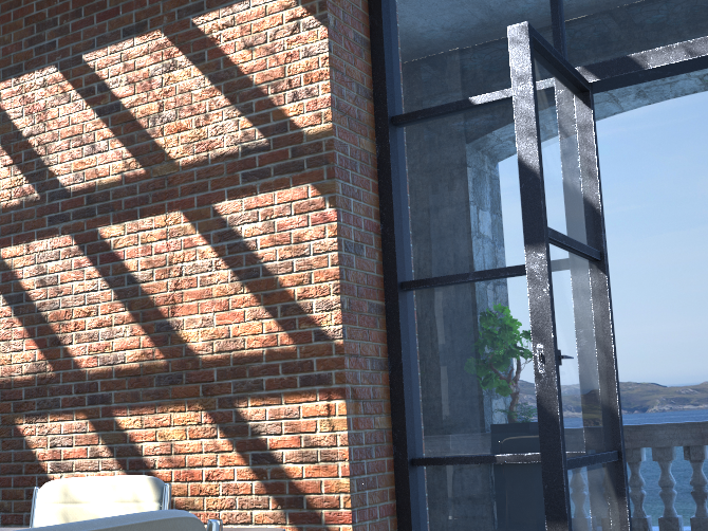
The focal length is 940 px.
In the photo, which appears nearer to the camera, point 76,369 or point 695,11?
point 695,11

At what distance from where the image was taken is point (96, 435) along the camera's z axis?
478cm

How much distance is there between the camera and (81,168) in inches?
200

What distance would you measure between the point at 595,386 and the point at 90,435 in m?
2.59

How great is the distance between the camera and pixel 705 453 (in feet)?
22.6

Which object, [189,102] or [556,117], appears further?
[189,102]

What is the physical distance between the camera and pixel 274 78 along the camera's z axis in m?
4.47

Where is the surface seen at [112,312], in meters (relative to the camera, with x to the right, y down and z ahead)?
(-1.23, 0.24, 4.82)

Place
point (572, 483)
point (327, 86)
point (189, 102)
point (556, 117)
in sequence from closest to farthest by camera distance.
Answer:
point (572, 483)
point (556, 117)
point (327, 86)
point (189, 102)

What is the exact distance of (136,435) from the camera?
4.64m

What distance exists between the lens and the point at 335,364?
409 cm

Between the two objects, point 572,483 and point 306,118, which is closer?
point 572,483

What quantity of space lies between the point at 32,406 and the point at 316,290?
1.88m

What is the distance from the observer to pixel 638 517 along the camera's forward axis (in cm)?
705

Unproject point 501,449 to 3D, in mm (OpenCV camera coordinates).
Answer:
(660, 821, 4149)

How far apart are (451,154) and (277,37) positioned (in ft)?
3.26

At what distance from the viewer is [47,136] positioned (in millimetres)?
5241

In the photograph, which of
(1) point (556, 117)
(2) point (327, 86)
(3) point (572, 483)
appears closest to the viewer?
(3) point (572, 483)

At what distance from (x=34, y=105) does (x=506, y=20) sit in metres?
2.68

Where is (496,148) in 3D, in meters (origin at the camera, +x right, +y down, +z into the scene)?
(0.66, -0.54, 4.35)

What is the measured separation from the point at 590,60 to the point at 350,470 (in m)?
2.09

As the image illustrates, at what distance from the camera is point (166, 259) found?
4679 mm

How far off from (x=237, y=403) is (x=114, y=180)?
1416mm
